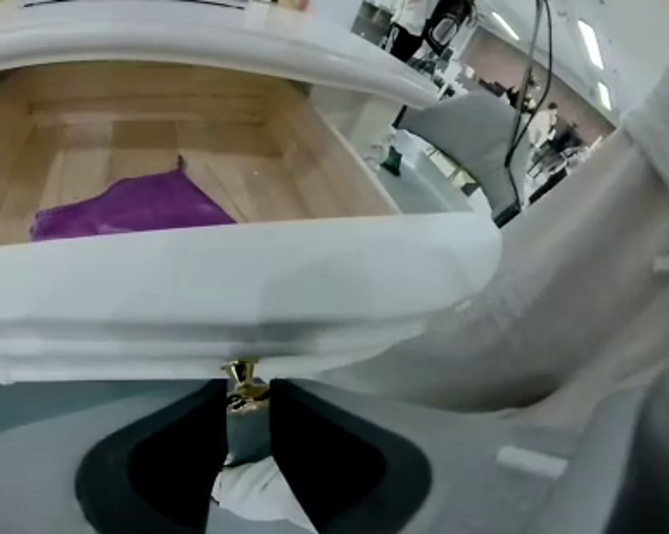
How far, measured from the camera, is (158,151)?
207mm

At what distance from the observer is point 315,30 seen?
22.6cm

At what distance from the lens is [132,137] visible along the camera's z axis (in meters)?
0.200

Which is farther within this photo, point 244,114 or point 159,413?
point 244,114

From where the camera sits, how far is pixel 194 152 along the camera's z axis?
228 millimetres

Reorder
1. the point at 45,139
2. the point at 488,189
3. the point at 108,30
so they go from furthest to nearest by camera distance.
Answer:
the point at 488,189
the point at 45,139
the point at 108,30

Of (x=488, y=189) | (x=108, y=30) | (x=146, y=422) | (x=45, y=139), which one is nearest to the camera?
(x=146, y=422)

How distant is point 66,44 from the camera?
0.249 ft

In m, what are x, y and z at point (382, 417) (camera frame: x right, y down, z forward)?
(0.017, 0.046, 0.079)

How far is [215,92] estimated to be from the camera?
24.1 cm

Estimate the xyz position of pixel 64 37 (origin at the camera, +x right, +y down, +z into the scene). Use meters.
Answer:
(-0.160, -0.155, 0.072)

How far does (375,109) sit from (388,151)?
0.076 meters

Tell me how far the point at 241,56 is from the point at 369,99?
0.179 m

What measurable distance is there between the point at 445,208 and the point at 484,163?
0.220 metres

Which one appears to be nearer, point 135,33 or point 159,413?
point 159,413

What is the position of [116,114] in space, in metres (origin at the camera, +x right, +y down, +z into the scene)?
(-0.231, -0.176, 0.195)

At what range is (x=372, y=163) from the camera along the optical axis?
0.377 metres

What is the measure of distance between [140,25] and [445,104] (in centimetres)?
102.7

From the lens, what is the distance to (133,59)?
0.117 m

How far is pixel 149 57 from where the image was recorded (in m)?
0.121

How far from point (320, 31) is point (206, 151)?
7.28 inches

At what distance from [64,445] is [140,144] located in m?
0.275
